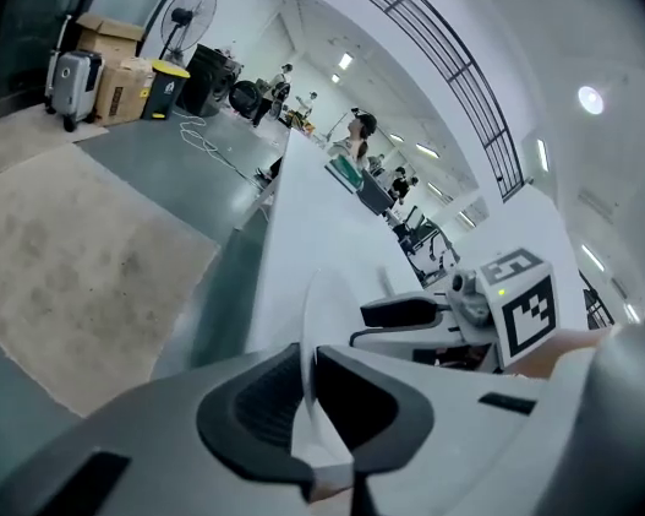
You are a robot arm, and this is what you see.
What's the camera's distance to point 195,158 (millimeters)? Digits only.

1309

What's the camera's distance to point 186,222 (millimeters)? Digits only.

949

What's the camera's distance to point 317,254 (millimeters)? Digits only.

272

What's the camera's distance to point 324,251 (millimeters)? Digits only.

292

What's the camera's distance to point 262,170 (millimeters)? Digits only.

2019

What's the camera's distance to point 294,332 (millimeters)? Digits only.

162

